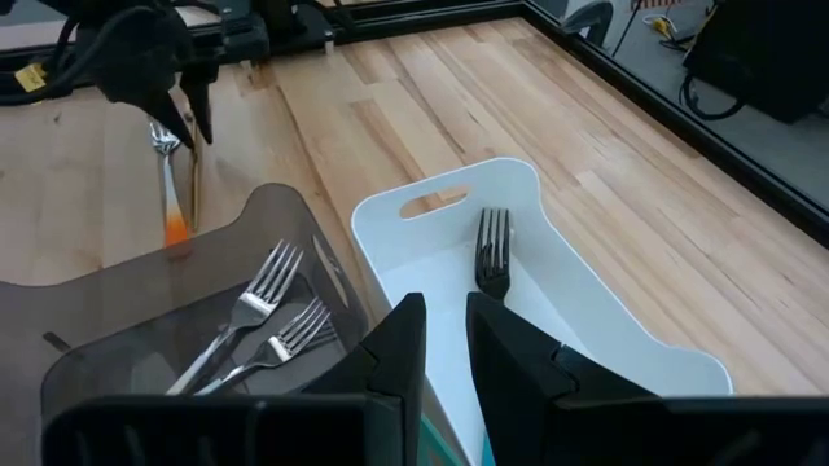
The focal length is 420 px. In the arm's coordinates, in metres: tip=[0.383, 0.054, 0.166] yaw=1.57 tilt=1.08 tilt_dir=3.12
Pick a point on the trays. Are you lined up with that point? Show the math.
Trays: pixel (569, 280)
Going straight down, the gripper lands at: (429, 430)
Error right in the picture ≈ 0.104 m
Error up in the picture ≈ 0.113 m
Picture right, in the arm's axes = (cos(yaw), sin(yaw)) = (cos(1.57), sin(1.57)) = (0.001, 1.000)
Picture up, in the arm's axes = (-sin(yaw), cos(yaw)) = (-1.000, 0.001)
Move = error right × picture right + error up × picture up = 0.104 × (0.001, 1.000) + 0.113 × (-1.000, 0.001) = (-0.113, 0.104) m
New position = tip + move = (0.383, 0.054) + (-0.113, 0.104) = (0.270, 0.158) m
Distance to move = √((-0.113)² + 0.104²) = 0.154 m
Lined up (within 0.02 m)? 0.154 ≥ 0.02, so no
